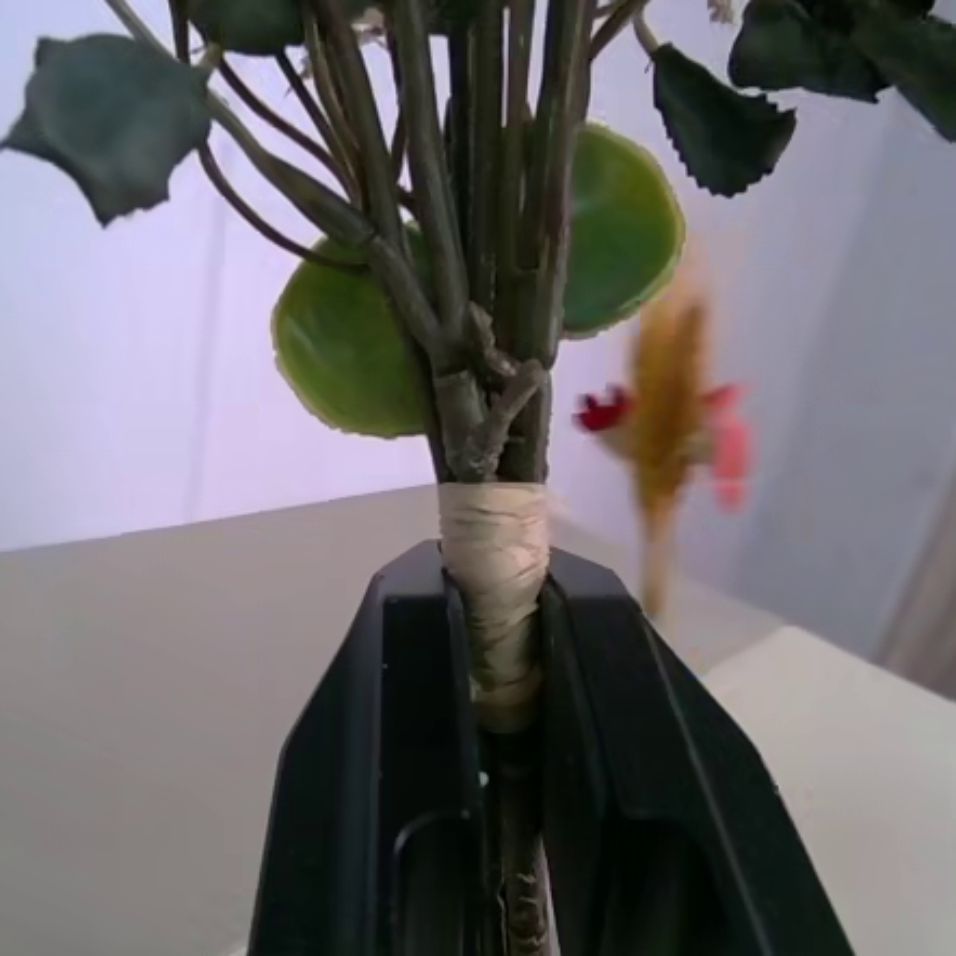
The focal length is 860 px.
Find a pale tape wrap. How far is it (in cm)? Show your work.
Location: (496, 535)
Edges: (494, 485), (494, 729)
Size in pixels = 729 − 485 = 244 px
Actual size ≈ 2.3 cm
Distance = focal length × actual size / size in pixels = 860 × 2.3 / 244 = 8.1 cm
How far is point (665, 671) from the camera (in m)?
0.071
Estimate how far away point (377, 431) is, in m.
0.097
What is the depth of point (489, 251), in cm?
8.0
